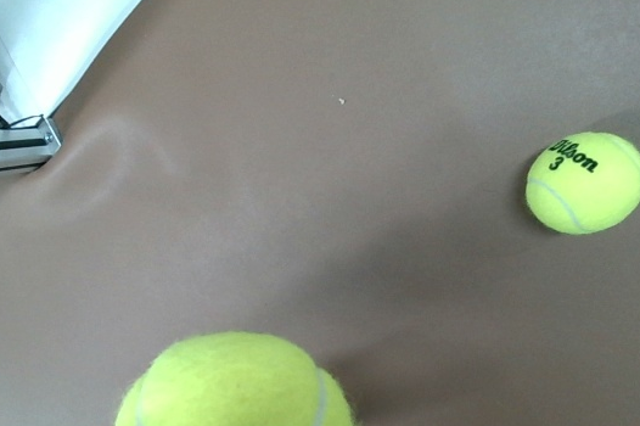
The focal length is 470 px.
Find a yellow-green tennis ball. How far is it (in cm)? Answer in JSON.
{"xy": [589, 178], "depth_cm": 29.3}
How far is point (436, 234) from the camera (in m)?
0.41
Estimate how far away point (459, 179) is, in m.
0.39
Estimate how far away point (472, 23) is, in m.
0.35
